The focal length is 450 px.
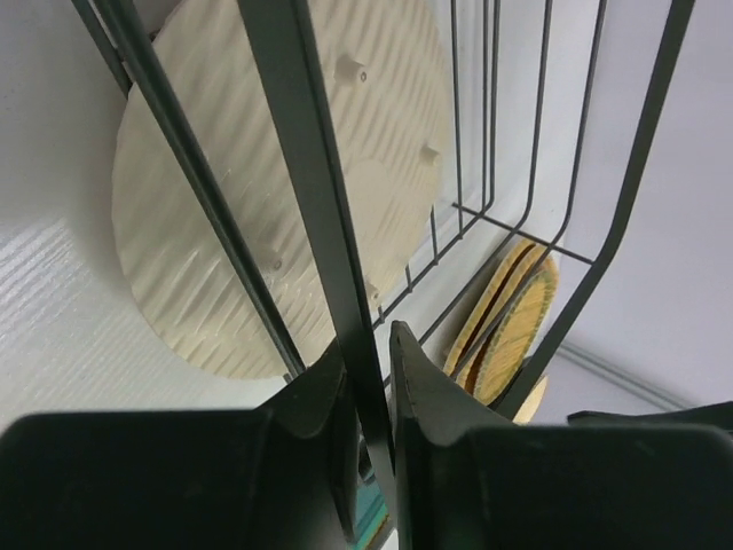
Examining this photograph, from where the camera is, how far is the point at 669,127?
1.580 ft

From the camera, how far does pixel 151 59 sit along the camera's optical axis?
0.122 m

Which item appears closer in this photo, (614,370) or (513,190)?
(513,190)

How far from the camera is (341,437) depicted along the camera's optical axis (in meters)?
0.081

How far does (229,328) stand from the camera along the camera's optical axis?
0.165 meters

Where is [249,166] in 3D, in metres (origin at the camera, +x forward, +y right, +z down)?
(0.147, -0.041, -0.036)

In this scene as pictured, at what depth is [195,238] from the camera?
0.140m

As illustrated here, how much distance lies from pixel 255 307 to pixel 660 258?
2.150ft

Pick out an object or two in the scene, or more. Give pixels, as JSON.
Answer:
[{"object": "dark wire dish rack", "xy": [300, 172]}]

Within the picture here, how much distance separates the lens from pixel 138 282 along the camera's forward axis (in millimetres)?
131

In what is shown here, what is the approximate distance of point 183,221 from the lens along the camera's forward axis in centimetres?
13.6

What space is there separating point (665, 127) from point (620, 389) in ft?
2.225

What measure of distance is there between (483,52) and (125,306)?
0.254m

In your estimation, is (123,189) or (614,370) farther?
(614,370)

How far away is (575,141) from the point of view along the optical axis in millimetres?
542

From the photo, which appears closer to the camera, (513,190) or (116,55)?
(116,55)

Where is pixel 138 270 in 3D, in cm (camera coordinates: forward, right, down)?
(13.0, -6.9, -0.1)

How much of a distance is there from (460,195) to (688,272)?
476 mm
